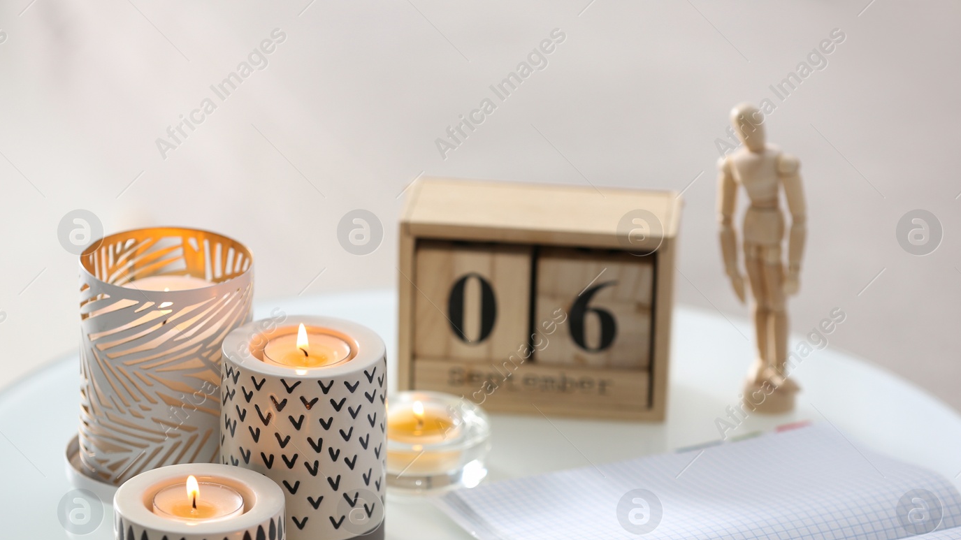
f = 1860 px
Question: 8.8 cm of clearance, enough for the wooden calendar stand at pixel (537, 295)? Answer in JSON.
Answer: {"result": false}

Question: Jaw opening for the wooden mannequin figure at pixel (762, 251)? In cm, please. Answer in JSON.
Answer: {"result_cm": 4.0}

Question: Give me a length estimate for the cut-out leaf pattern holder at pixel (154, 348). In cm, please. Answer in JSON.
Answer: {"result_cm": 11.1}

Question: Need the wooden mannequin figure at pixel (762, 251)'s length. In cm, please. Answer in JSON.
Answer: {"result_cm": 15.1}

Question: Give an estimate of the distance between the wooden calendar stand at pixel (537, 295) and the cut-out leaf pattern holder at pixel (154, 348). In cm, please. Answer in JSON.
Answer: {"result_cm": 22.5}

